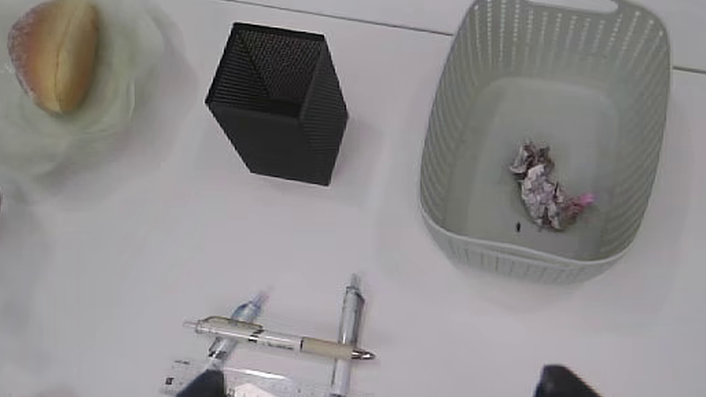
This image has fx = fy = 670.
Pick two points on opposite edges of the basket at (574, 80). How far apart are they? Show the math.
Actual size ≈ 16.0 cm
Edges: (434, 101), (658, 157)
Size in the image = √((658 - 434)² + (157 - 101)²) = 231 px
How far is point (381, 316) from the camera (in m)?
0.52
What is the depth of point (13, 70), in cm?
62.7
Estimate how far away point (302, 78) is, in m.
0.55
